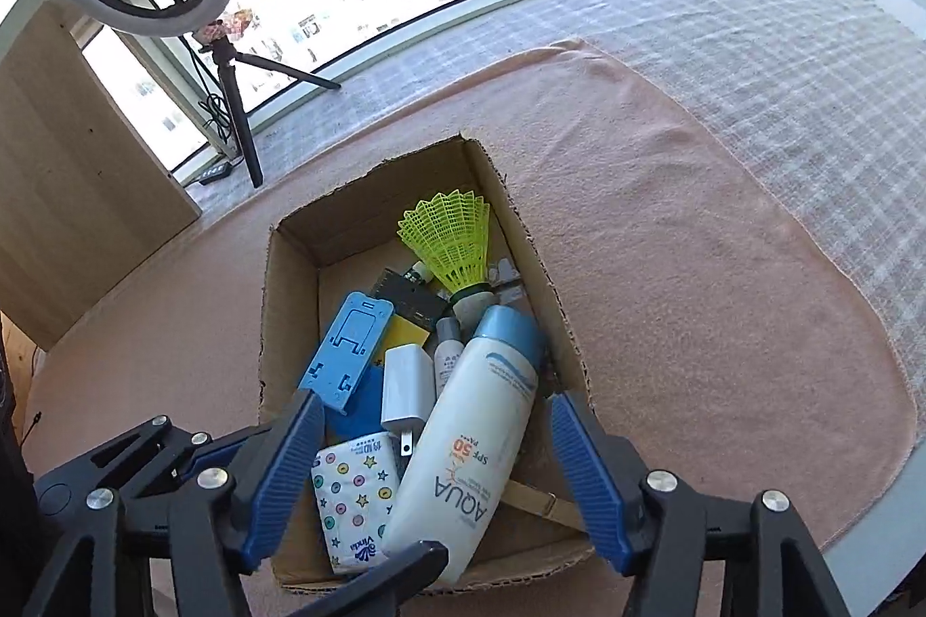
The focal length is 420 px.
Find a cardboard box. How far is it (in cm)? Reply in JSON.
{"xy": [288, 292], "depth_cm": 29.5}
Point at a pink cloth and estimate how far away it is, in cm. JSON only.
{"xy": [704, 259], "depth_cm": 23.3}
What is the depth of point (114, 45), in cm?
40.7
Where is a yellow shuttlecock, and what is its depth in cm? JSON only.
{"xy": [454, 238], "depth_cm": 25.5}
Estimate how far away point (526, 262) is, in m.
0.240
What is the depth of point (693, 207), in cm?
25.3
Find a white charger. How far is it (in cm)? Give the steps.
Position in the image: (406, 384)
Edges: (407, 457), (410, 344)
Size in the image = sqrt((410 - 407)**2 + (457 - 344)**2) = 113 px
True size ~ 6.3 cm
Depth = focal length * true size / size in the image = 420 * 6.3 / 113 = 23.4 cm
